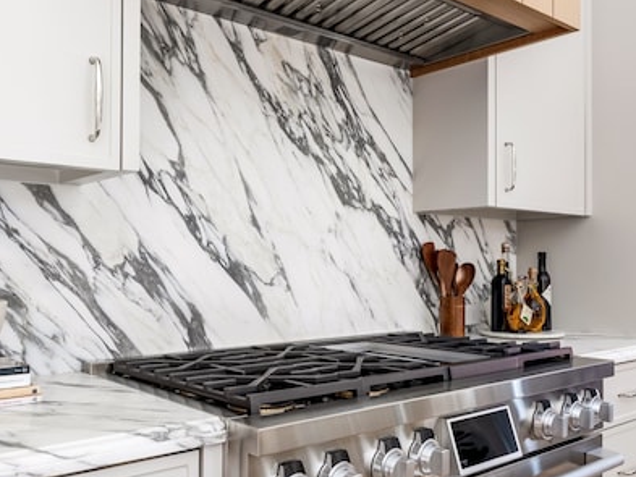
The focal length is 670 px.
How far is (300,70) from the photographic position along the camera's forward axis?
2.04 meters

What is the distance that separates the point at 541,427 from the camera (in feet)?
5.03

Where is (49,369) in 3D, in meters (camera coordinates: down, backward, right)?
(0.29, -1.46, -0.60)

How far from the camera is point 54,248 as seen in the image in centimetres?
150

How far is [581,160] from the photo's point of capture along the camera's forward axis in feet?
8.23

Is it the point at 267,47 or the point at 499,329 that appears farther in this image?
the point at 499,329

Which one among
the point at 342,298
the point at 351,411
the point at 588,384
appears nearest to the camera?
the point at 351,411

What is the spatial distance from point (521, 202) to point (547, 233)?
484mm

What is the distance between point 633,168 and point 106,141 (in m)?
1.92

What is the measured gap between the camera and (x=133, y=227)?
163cm

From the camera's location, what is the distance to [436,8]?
1867 mm

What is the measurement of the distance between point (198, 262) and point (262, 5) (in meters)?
0.70

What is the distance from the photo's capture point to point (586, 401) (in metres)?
1.71

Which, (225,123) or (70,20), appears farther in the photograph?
(225,123)

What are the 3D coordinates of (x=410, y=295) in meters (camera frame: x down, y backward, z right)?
(0.20, -2.33, 0.32)

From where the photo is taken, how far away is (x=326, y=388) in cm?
119

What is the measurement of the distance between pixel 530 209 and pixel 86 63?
5.15ft

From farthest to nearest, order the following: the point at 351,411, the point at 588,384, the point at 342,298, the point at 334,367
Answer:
1. the point at 342,298
2. the point at 588,384
3. the point at 334,367
4. the point at 351,411

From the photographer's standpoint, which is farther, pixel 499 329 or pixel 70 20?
pixel 499 329

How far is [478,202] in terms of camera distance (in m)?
2.19

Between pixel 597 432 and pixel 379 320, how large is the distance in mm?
726

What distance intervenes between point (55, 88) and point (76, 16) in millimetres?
140

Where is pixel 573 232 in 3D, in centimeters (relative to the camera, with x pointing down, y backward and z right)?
(-2, -260, 97)
